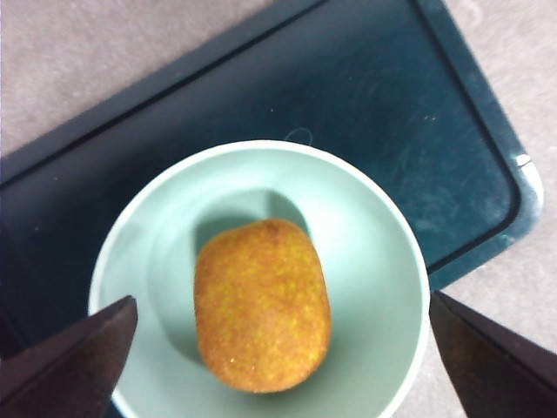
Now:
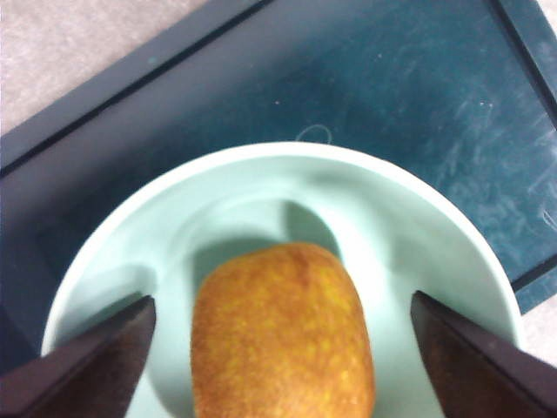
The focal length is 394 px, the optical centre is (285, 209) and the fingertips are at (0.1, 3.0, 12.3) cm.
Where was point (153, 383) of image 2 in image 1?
[163, 325]
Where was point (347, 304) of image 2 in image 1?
[307, 257]
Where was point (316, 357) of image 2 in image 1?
[285, 294]
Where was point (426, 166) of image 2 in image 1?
[384, 163]
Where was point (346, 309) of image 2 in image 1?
[306, 260]
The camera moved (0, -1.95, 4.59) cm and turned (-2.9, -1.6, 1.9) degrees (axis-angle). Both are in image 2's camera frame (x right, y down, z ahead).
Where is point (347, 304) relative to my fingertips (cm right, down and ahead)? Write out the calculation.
Same point in image 1: (307, 257)
Lens distortion: small
Without the rotation = (307, 257) rotated by (2.9, 1.6, -1.9) degrees = (319, 236)
Parallax in y = 236 - 304 = -68 px
Pixels from centre = 236 - 209 = 27 px
Depth = (focal length · move down - pixels from centre · move ahead) / parallax = (394 · (-1.95) - 27 · 4.59) / (-68) = (-768.3 - 123.93) / (-68) = -892.23 / (-68) = 13.1 cm
Right of the camera = (x - centre x) · depth / focal length = (347 - 285) · 13.1 / 394 = 2.1 cm
Down from the camera = (y - centre y) · depth / focal length = (304 - 209) · 13.1 / 394 = 3.2 cm
Offset = (right, down, depth) - fingertips = (2.1, 3.2, 13.1) - (0.1, 3.0, 12.3) = (2.0, 0.2, 0.8) cm
Between the fingers? maybe
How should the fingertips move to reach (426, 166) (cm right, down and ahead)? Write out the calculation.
Same point in image 1: (384, 163)
Lens distortion: small
Without the rotation = (384, 163) rotated by (2.9, 1.6, -1.9) degrees = (395, 139)
Parallax in x = 395 - 426 = -31 px
Pixels from centre = 395 - 285 = 110 px
Depth = (focal length · move right - pixels from centre · move ahead) / parallax = (394 · 0 - 110 · 4.59) / (-31) = (0 - 504.9) / (-31) = -504.9 / (-31) = 16.3 cm
Right of the camera = (x - centre x) · depth / focal length = (426 - 285) · 16.3 / 394 = 5.8 cm
Down from the camera = (y - centre y) · depth / focal length = (166 - 209) · 16.3 / 394 = -1.8 cm
Offset = (right, down, depth) - fingertips = (5.8, -1.8, 16.3) - (0.1, 3.0, 12.3) = (5.7, -4.8, 4.0) cm
Between the fingers? no
